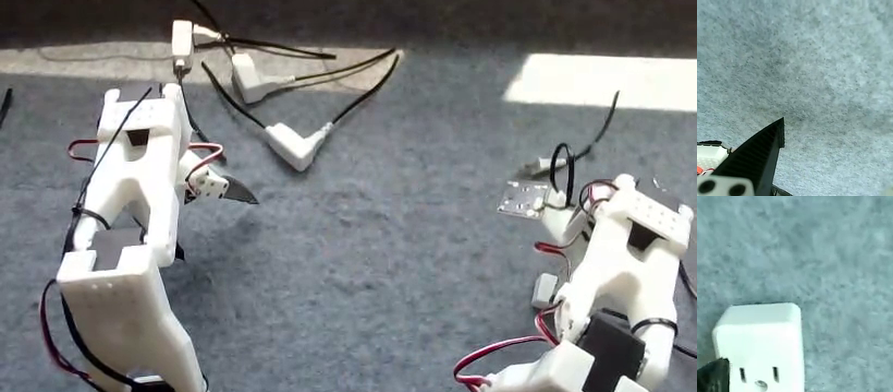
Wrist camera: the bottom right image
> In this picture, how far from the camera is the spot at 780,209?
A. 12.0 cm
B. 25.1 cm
A
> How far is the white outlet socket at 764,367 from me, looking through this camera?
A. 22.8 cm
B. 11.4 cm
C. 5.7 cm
B
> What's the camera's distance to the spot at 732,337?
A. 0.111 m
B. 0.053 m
A
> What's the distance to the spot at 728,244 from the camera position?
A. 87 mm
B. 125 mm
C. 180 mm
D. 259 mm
B
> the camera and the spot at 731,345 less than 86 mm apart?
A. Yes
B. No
B
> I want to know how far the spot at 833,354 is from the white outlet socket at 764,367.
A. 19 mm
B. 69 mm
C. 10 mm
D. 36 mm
D
